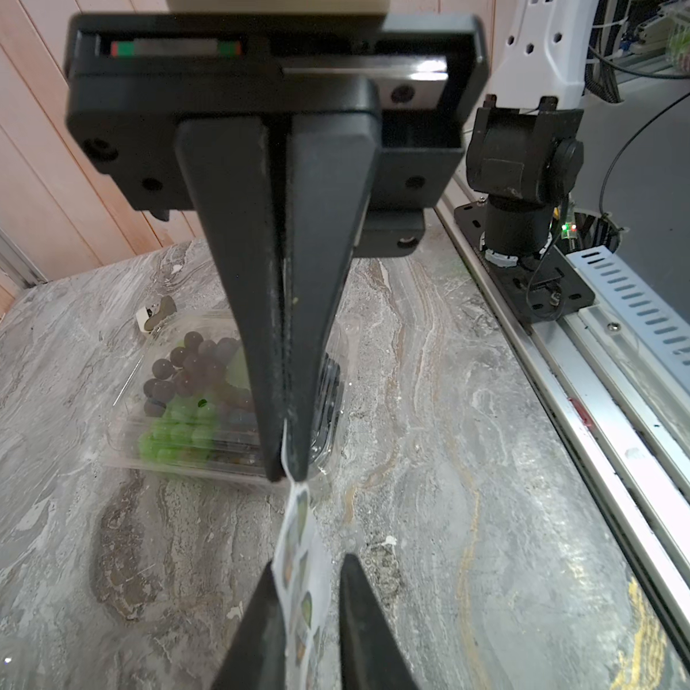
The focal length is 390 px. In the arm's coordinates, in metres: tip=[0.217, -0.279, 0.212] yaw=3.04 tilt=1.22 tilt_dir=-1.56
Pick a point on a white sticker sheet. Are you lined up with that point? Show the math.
White sticker sheet: at (296, 537)
Going straight down, the gripper lands at: (312, 572)
Offset right in the image ≈ 0.002 m
Offset up in the image ≈ 0.002 m
Image right, in the arm's axes = (cos(yaw), sin(yaw)) = (cos(3.04), sin(3.04)) = (-0.995, 0.101)
Image up, in the arm's axes = (-sin(yaw), cos(yaw)) = (-0.101, -0.995)
Move = offset right * image right + offset up * image up = 0.002 * (-0.995, 0.101) + 0.002 * (-0.101, -0.995) = (-0.002, -0.002) m
Goal = tip + move = (0.217, -0.279) + (-0.002, -0.002) = (0.215, -0.281) m
Distance to move = sqrt((-0.002)^2 + (-0.002)^2) = 0.003 m
Lined up (within 0.02 m)? 0.003 < 0.02, so yes
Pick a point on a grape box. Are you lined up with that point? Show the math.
Grape box: at (188, 407)
Going straight down, the gripper lands at: (312, 572)
Offset right in the image ≈ -0.146 m
Offset up in the image ≈ 0.159 m
Image right, in the arm's axes = (cos(yaw), sin(yaw)) = (cos(3.04), sin(3.04)) = (-0.995, 0.101)
Image up, in the arm's axes = (-sin(yaw), cos(yaw)) = (-0.101, -0.995)
Move = offset right * image right + offset up * image up = -0.146 * (-0.995, 0.101) + 0.159 * (-0.101, -0.995) = (0.129, -0.173) m
Goal = tip + move = (0.217, -0.279) + (0.129, -0.173) = (0.346, -0.452) m
Distance to move = sqrt(0.129^2 + (-0.173)^2) = 0.216 m
Lined up (within 0.02 m)? 0.216 >= 0.02, so no
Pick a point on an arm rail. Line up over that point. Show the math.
Arm rail: at (605, 370)
Going straight down, the gripper lands at: (312, 572)
Offset right in the image ≈ 0.190 m
Offset up in the image ≈ 0.174 m
Image right, in the arm's axes = (cos(yaw), sin(yaw)) = (cos(3.04), sin(3.04)) = (-0.995, 0.101)
Image up, in the arm's axes = (-sin(yaw), cos(yaw)) = (-0.101, -0.995)
Move = offset right * image right + offset up * image up = 0.190 * (-0.995, 0.101) + 0.174 * (-0.101, -0.995) = (-0.207, -0.154) m
Goal = tip + move = (0.217, -0.279) + (-0.207, -0.154) = (0.010, -0.433) m
Distance to move = sqrt((-0.207)^2 + (-0.154)^2) = 0.258 m
Lined up before the move (within 0.02 m)? 0.258 >= 0.02, so no
